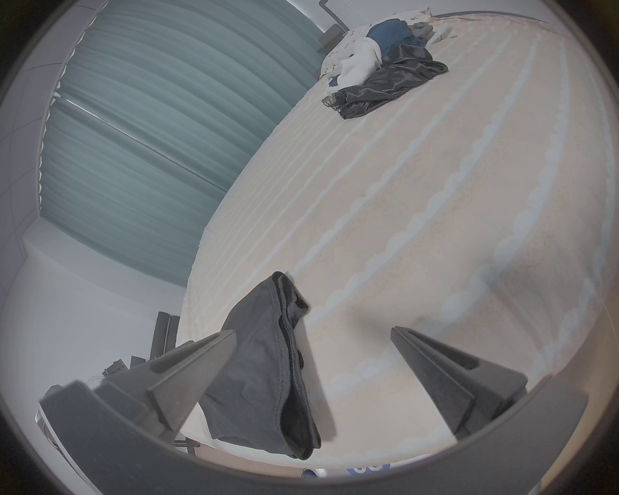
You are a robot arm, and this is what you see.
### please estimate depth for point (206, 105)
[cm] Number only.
99

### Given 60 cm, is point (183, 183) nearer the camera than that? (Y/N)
N.

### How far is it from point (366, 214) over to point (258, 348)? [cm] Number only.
21

